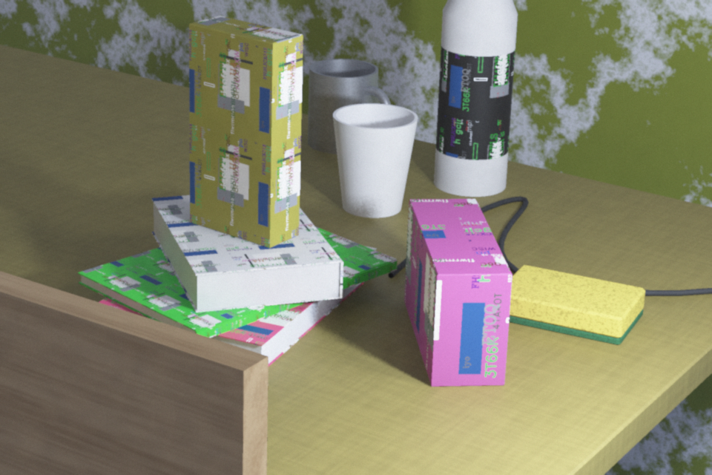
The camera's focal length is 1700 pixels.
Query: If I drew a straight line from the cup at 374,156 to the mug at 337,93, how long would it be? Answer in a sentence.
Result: Taking depth into account, the cup at 374,156 and the mug at 337,93 are 0.21m apart.
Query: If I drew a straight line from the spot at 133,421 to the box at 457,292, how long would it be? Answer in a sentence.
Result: Taking depth into account, the spot at 133,421 and the box at 457,292 are 0.51m apart.
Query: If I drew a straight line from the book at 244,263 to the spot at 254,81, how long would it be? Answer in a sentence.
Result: Taking depth into account, the book at 244,263 and the spot at 254,81 are 0.15m apart.
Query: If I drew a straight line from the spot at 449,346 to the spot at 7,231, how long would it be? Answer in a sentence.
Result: Taking depth into account, the spot at 449,346 and the spot at 7,231 are 0.51m apart.
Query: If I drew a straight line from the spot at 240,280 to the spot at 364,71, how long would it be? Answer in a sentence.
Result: Taking depth into account, the spot at 240,280 and the spot at 364,71 are 0.57m apart.
